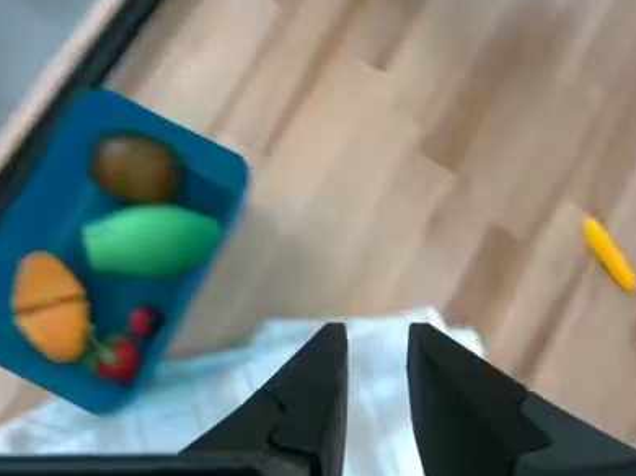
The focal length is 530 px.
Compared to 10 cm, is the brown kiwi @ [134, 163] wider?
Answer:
nope
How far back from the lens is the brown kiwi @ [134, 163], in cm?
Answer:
36.2 cm
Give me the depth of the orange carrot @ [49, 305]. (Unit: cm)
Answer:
35.5 cm
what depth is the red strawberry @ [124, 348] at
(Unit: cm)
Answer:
36.3 cm
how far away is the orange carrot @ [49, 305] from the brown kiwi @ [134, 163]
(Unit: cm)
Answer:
11.2 cm
